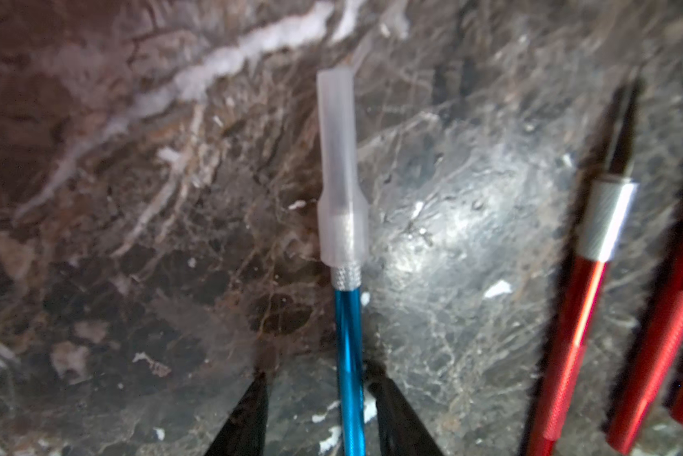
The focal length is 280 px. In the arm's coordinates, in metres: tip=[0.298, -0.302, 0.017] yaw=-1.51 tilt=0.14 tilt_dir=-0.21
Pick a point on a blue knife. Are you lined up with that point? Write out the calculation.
Blue knife: at (348, 360)
Going straight down, the gripper lands at: (321, 387)
Gap right in the picture ≈ 0.008 m
Gap up in the picture ≈ 0.016 m
Picture right, in the arm's axes = (cos(yaw), sin(yaw)) = (cos(-1.51), sin(-1.51)) = (0.061, -0.998)
Picture up, in the arm's axes = (-sin(yaw), cos(yaw)) = (0.998, 0.061)
Move = gap right × picture right + gap up × picture up = 0.008 × (0.061, -0.998) + 0.016 × (0.998, 0.061) = (0.016, -0.007) m
New position = tip + move = (0.298, -0.302) + (0.016, -0.007) = (0.314, -0.309) m
Distance to move = √(0.016² + (-0.007)²) = 0.017 m
Lined up (within 0.02 m)? 0.017 < 0.02, so yes
